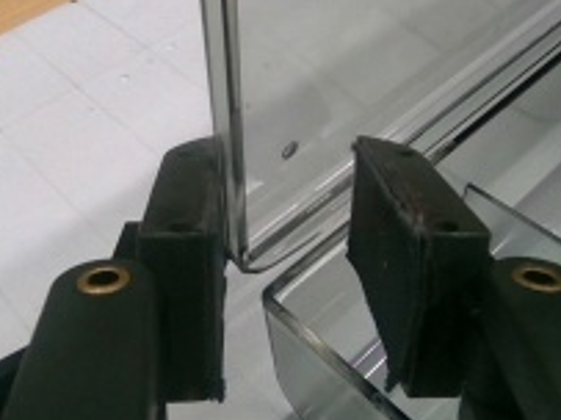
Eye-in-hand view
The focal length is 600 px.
which is deeper pixel (432, 283) or pixel (402, 120) Answer: pixel (402, 120)
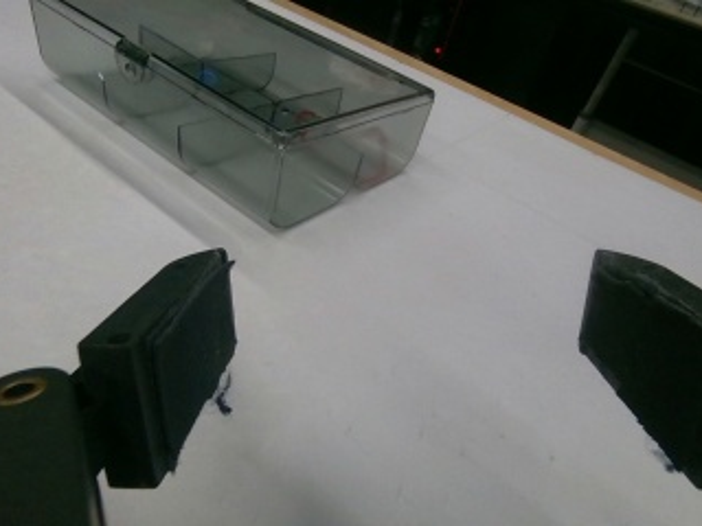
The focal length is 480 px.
which is deeper pixel (626, 459) or pixel (499, 156) Answer: pixel (499, 156)
